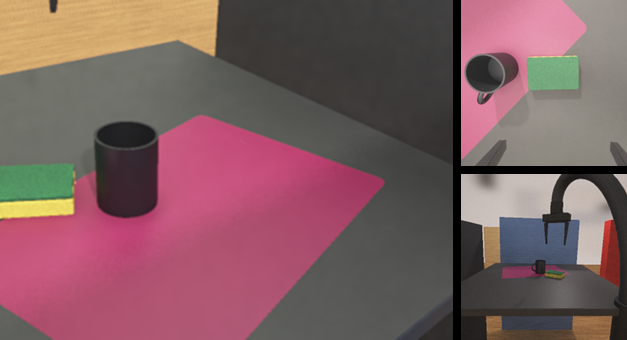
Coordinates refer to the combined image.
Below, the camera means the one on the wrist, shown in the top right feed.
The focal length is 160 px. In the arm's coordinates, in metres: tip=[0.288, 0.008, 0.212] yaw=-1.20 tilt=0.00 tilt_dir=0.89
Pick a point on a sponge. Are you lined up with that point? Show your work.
Sponge: pixel (553, 73)
Where the gripper would land: (560, 92)
Gap right in the image ≈ -0.016 m
Gap up in the image ≈ 0.049 m
Image right, in the arm's axes = (cos(yaw), sin(yaw)) = (cos(-1.20), sin(-1.20)) = (0.362, -0.932)
Image up, in the arm's axes = (-sin(yaw), cos(yaw)) = (0.932, 0.362)
Move = gap right * image right + gap up * image up = -0.016 * (0.362, -0.932) + 0.049 * (0.932, 0.362) = (0.040, 0.033) m
Goal = tip + move = (0.288, 0.008) + (0.040, 0.033) = (0.328, 0.041) m
Length of the move = sqrt(0.040^2 + 0.033^2) = 0.052 m
Lined up (within 0.02 m)? 0.052 >= 0.02, so no
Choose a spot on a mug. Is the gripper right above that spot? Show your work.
Mug: pixel (490, 73)
Where the gripper would land: (560, 92)
Gap right in the image ≈ -0.158 m
Gap up in the image ≈ 0.040 m
Image right, in the arm's axes = (cos(yaw), sin(yaw)) = (cos(-1.20), sin(-1.20)) = (0.362, -0.932)
Image up, in the arm's axes = (-sin(yaw), cos(yaw)) = (0.932, 0.362)
Move = gap right * image right + gap up * image up = -0.158 * (0.362, -0.932) + 0.040 * (0.932, 0.362) = (-0.020, 0.162) m
Goal = tip + move = (0.288, 0.008) + (-0.020, 0.162) = (0.268, 0.170) m
Length of the move = sqrt((-0.020)^2 + 0.162^2) = 0.163 m
Lined up (within 0.02 m)? 0.163 >= 0.02, so no
